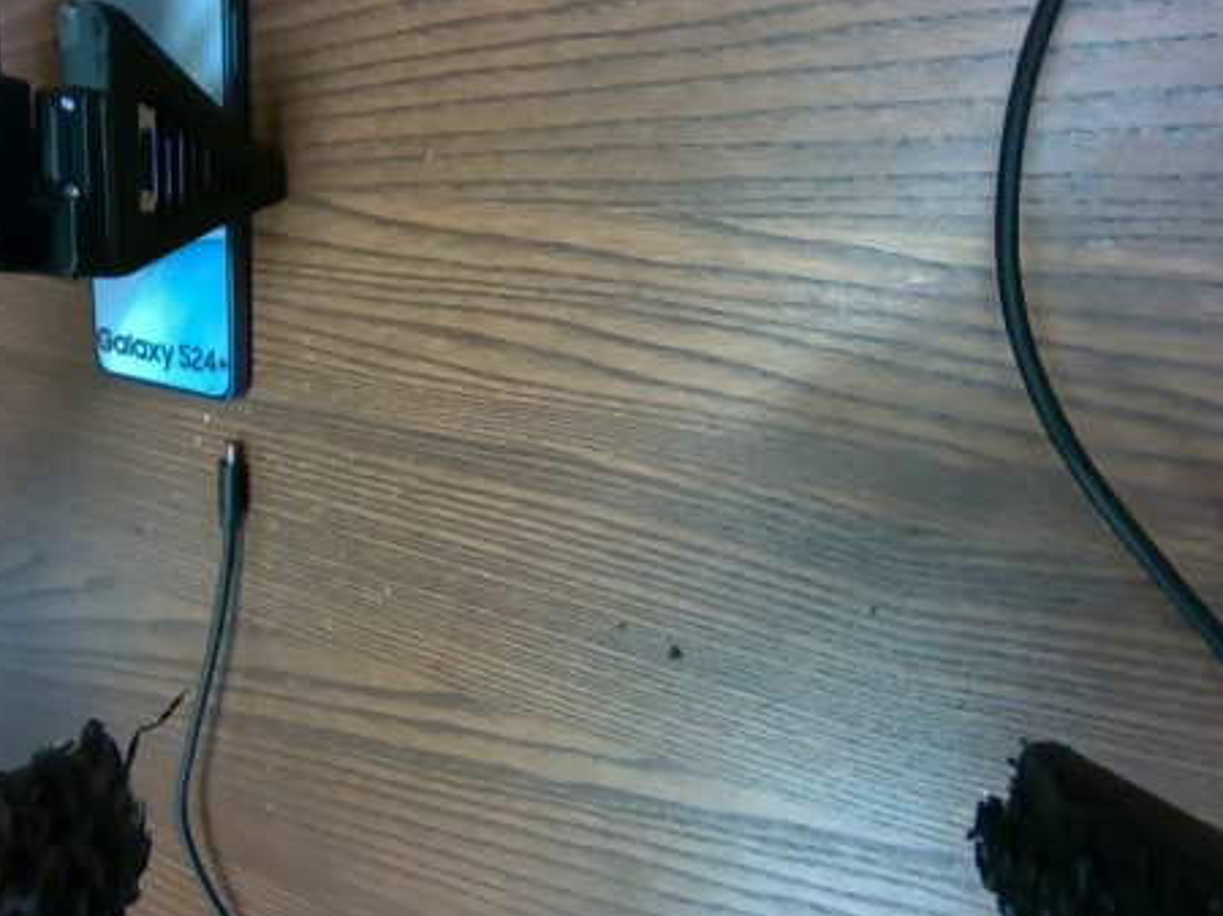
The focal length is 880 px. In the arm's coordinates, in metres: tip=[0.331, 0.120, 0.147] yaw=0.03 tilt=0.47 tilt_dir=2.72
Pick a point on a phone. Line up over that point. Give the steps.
Phone: pixel (172, 311)
Where the gripper would land: (832, 471)
Offset right in the picture ≈ -0.233 m
Offset up in the picture ≈ 0.036 m
Picture right, in the arm's axes = (cos(yaw), sin(yaw)) = (cos(0.03), sin(0.03)) = (1.000, 0.030)
Picture up, in the arm's axes = (-sin(yaw), cos(yaw)) = (-0.030, 1.000)
Move = offset right × picture right + offset up × picture up = -0.233 × (1.000, 0.030) + 0.036 × (-0.030, 1.000) = (-0.234, 0.029) m
Goal = tip + move = (0.331, 0.120) + (-0.234, 0.029) = (0.097, 0.149) m
Distance to move = √((-0.234)² + 0.029²) = 0.236 m
Already lined up (within 0.02 m)? 0.236 ≥ 0.02, so no
